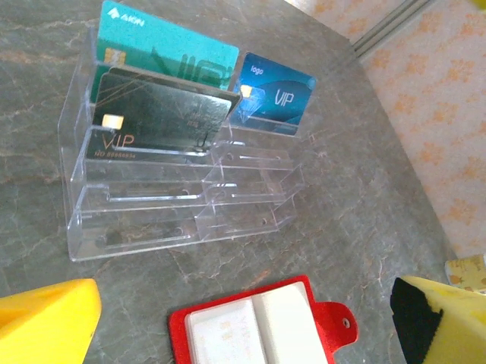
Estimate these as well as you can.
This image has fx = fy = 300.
### how far should the hand go to the side and up or down to be in front of the black card at (163, 114)
[cm]
Left 5 cm, up 3 cm

### Forward gap along the gripper's axis between gripper tips and the black card at (163, 114), in cm?
11 cm

### what correction lines the end effector up with the teal-green card at (168, 53)? horizontal and vertical
[cm]
Left 5 cm, up 6 cm

### Along the approach axis only, how far from the fingertips to the teal-green card at (168, 53), in cm?
13 cm

